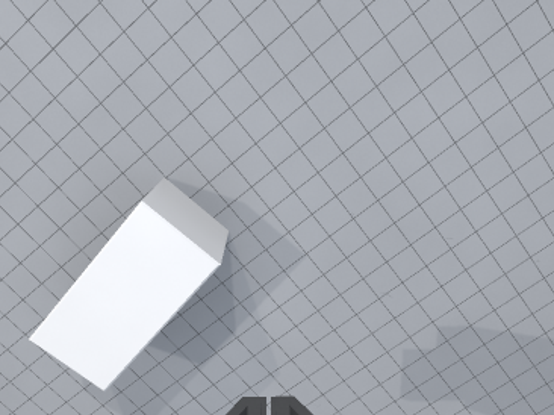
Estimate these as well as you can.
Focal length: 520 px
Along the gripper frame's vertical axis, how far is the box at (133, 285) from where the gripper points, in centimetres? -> Up 1.4 cm.
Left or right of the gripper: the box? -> Left.
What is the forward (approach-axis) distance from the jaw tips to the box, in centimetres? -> 5.4 cm.
